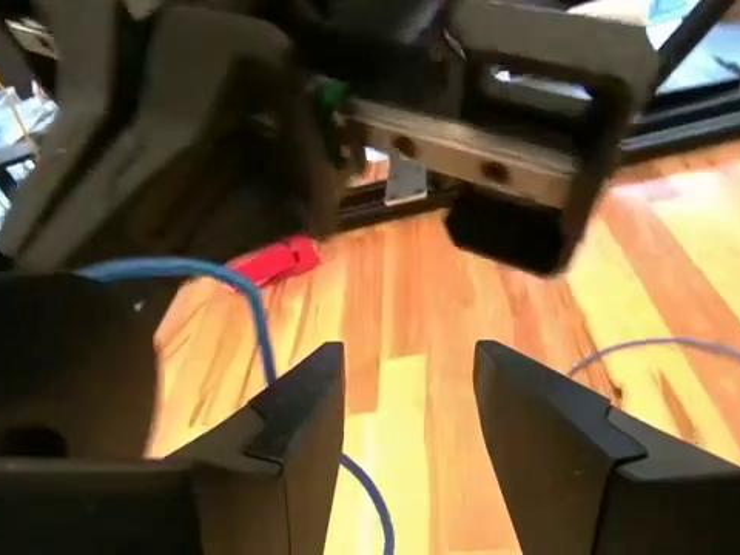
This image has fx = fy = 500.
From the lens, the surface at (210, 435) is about 65 millimeters away.
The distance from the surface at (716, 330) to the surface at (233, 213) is 368 millimeters.
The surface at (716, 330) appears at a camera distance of 357 millimeters.
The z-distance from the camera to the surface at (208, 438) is 64 millimeters.
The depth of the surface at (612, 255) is 448 millimeters.
